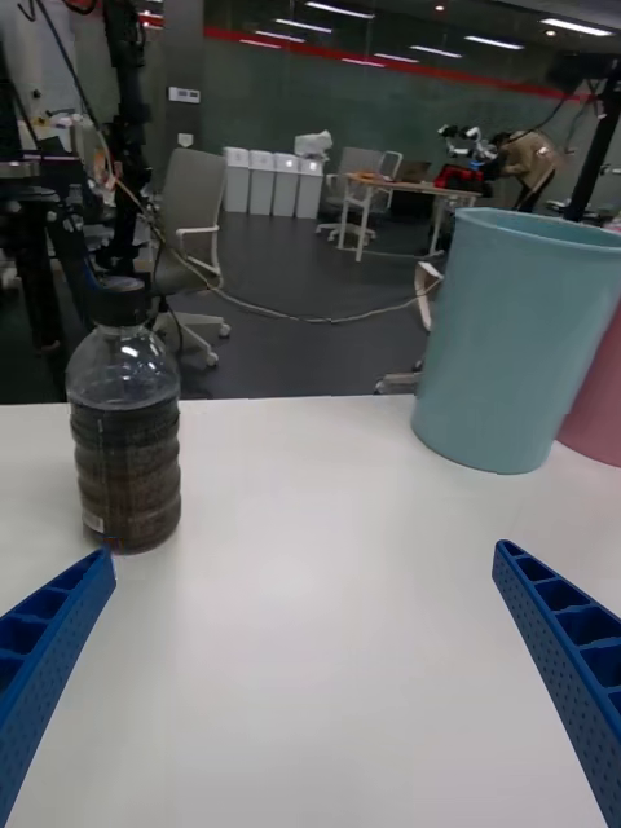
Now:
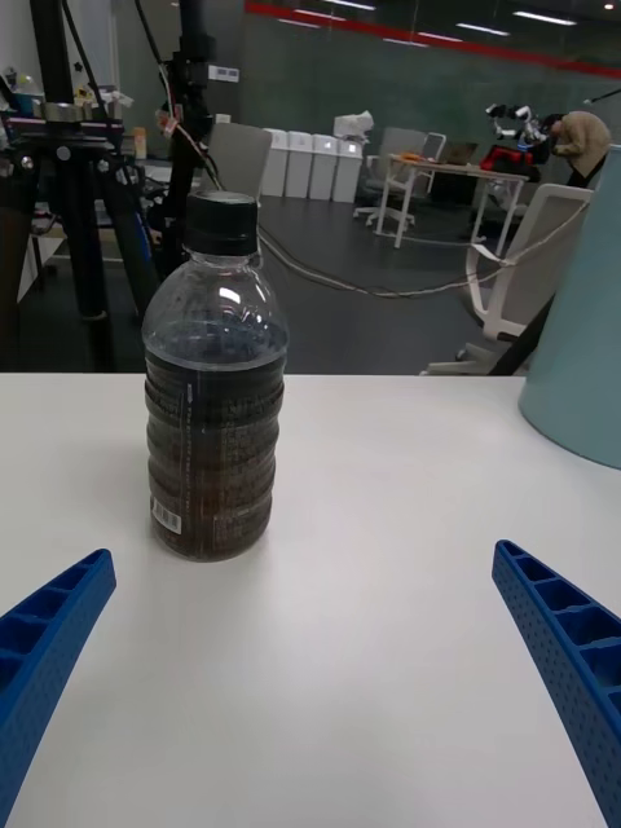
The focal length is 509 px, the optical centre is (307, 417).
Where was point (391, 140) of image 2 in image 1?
[349, 159]
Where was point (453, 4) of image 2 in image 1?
[405, 29]
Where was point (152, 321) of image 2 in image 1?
[71, 373]
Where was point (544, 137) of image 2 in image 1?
[493, 156]
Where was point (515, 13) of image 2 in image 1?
[465, 37]
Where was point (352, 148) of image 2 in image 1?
[313, 166]
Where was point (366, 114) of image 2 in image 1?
[325, 133]
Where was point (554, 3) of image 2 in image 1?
[499, 30]
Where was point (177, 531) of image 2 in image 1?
[101, 530]
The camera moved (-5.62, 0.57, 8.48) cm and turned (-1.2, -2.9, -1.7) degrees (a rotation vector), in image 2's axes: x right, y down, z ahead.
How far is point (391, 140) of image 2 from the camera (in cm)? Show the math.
In image 1: (349, 159)
Lens distortion: small
Corrected for the turn = (349, 159) rotated by (1.2, 2.9, 1.7) degrees = (384, 146)
Shift in x = 384 - 391 = -7 px, too small to triangulate
Depth: about 513.9 cm
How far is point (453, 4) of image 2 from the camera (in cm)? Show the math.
In image 1: (405, 29)
Lens distortion: small
Corrected for the turn = (405, 29) rotated by (1.2, 2.9, 1.7) degrees = (446, 11)
Shift in x = 446 - 453 = -7 px, too small to triangulate
Depth: about 588.8 cm
